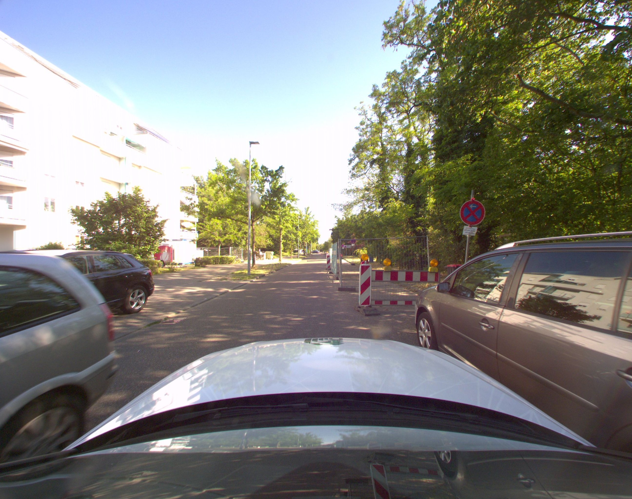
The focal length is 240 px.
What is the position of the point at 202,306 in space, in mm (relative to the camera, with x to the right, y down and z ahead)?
(-3560, 1732, 7151)

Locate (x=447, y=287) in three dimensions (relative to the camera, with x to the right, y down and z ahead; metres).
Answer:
(1.58, 0.48, 2.95)

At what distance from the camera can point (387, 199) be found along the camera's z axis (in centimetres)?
1905

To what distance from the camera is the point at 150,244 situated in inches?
643

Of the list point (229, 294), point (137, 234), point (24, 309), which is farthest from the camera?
point (137, 234)

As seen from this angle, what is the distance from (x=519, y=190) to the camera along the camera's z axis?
5978 millimetres

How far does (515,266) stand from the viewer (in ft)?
6.83

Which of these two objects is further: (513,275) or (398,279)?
(398,279)

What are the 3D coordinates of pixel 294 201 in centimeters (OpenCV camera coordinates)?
(-363, -635, 3282)

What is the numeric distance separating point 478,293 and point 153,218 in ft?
56.3

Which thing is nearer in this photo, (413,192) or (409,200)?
(413,192)

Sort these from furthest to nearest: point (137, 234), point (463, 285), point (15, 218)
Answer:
1. point (15, 218)
2. point (137, 234)
3. point (463, 285)

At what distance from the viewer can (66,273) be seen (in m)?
1.89

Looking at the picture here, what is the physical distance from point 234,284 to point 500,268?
10.9 meters

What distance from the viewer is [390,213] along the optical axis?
53.7ft

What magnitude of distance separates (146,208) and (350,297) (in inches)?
568

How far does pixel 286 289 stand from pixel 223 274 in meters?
8.17

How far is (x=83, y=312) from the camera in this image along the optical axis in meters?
1.89

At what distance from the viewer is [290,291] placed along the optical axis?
9.16m

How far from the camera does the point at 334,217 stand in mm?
26691

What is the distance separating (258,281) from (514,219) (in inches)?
434

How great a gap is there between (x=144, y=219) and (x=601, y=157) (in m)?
19.2
